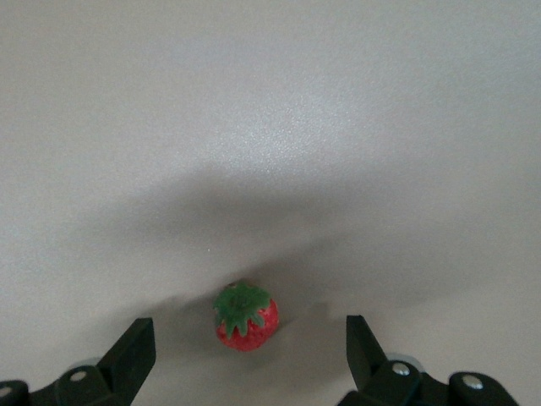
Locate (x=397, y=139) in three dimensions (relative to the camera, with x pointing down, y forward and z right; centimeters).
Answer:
(-3.3, 16.7, 6.4)

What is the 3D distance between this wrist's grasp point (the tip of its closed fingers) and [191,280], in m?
0.04

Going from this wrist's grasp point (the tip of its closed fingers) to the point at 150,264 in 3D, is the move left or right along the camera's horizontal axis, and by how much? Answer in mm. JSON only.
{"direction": "left", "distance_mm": 52}

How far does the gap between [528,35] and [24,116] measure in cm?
25.6

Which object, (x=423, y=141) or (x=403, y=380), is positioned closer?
(x=403, y=380)

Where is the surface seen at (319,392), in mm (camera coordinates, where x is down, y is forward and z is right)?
(102, 177, 25)

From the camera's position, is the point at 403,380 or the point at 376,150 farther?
the point at 376,150

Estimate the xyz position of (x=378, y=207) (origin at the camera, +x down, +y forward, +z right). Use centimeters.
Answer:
(0.2, 16.9, 5.5)

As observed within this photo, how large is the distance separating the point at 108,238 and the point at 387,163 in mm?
148

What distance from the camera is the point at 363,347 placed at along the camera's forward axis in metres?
0.12

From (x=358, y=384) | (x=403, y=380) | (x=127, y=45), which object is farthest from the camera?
(x=127, y=45)

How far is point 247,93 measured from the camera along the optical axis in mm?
163

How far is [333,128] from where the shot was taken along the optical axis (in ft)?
0.54

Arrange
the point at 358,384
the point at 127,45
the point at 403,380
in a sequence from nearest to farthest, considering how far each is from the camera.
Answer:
the point at 403,380 → the point at 358,384 → the point at 127,45

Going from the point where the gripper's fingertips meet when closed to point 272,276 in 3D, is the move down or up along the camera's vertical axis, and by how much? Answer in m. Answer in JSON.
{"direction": "up", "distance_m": 0.022}

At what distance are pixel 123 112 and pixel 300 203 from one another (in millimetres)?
99

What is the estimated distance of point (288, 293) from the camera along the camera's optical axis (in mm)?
173

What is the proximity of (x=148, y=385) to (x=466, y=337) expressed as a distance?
17.3 centimetres

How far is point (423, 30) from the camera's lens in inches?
6.44

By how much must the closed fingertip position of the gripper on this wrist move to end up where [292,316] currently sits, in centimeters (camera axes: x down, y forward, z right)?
(0.0, 1.0, 2.2)

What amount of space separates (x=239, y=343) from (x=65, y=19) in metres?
0.18

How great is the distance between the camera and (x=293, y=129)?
165mm

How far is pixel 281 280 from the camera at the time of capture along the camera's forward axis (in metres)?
0.17

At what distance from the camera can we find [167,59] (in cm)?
16.0

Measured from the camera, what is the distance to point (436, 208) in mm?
170

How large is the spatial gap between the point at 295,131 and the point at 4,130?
144 mm

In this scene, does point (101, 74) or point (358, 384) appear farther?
point (101, 74)
